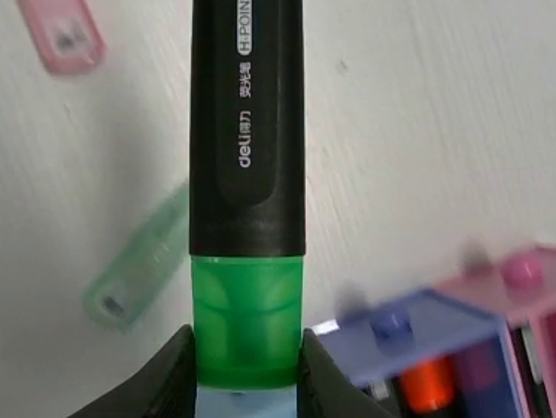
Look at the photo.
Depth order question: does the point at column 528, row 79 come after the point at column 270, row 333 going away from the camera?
yes
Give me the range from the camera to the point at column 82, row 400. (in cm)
~28.2 cm
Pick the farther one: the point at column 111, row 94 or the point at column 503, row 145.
the point at column 503, row 145
